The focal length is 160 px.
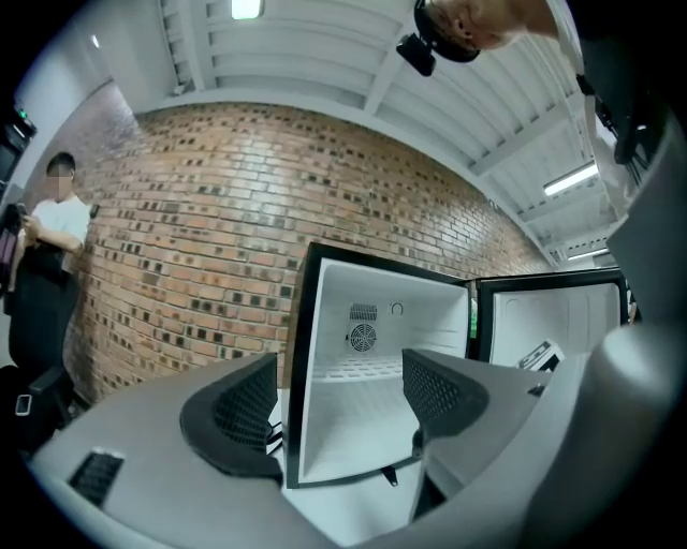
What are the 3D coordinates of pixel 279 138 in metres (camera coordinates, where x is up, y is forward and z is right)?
(0.837, 0.817, -0.386)

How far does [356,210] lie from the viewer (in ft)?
2.85

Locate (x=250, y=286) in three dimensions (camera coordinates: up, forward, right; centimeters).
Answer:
(-6.7, 65.0, -39.1)

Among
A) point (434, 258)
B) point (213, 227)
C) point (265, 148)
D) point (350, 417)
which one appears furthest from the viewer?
point (434, 258)

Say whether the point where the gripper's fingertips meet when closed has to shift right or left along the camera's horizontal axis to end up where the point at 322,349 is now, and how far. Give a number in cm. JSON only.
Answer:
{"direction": "left", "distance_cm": 5.9}

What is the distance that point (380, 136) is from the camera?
3.576 feet

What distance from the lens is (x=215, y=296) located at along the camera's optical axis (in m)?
0.60

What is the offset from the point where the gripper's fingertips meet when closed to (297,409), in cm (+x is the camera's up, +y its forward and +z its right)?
(-15.6, 8.9, -7.3)

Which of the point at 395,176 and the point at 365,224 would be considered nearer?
the point at 365,224

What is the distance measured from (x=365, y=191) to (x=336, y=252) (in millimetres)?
815

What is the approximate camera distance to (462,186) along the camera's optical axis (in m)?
1.35

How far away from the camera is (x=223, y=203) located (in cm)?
66.5

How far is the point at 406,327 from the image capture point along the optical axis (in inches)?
20.47

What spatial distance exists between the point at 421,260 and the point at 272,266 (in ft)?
2.79

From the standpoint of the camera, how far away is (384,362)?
0.38 metres

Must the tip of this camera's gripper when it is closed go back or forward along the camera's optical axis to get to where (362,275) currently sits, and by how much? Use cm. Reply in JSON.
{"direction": "forward", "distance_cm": 18.8}

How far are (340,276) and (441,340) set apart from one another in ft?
1.14

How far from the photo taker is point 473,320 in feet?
1.14

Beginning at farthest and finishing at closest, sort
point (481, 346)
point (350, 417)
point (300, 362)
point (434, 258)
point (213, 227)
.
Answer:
point (434, 258), point (213, 227), point (350, 417), point (481, 346), point (300, 362)

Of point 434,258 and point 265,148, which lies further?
point 434,258

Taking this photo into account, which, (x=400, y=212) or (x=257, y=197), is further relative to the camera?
(x=400, y=212)

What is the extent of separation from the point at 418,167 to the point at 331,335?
1429 millimetres

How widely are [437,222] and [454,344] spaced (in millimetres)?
1004

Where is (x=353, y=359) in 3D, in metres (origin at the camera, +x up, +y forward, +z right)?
(-0.228, 0.387, 0.033)

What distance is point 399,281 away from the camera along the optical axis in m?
0.32

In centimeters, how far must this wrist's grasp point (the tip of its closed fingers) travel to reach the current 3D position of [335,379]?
20.4

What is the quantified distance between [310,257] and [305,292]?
5.3cm
